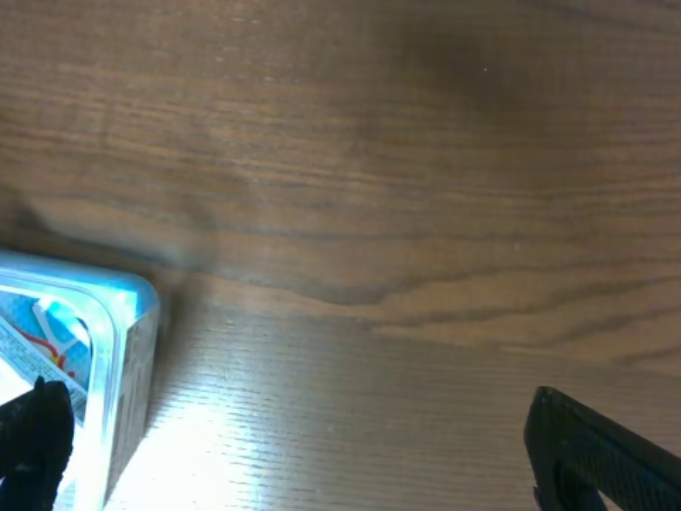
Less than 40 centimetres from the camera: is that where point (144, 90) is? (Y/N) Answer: Y
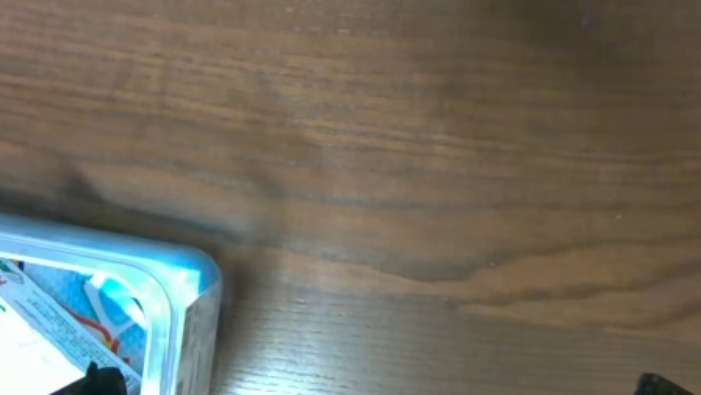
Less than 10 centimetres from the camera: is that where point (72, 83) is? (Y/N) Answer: N
